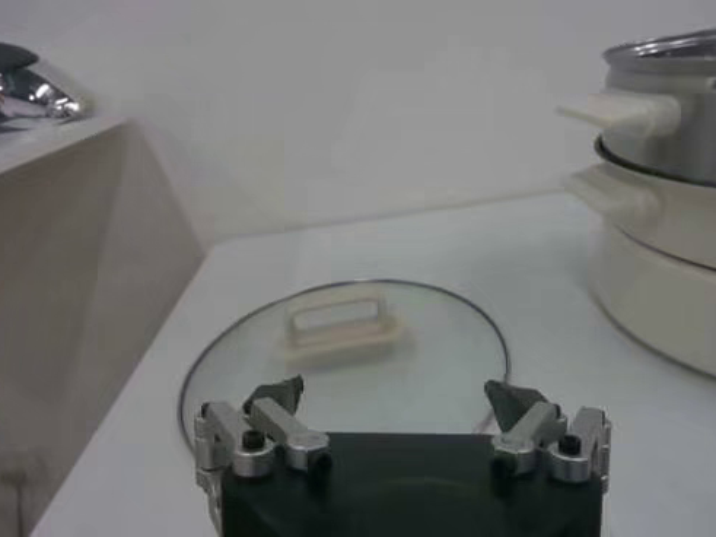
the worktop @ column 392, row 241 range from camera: 25.3 in
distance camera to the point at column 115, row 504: 12.9 in
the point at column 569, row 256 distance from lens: 21.0 in
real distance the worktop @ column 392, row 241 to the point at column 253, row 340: 9.9 in
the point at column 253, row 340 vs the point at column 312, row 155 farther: The point at column 312, row 155
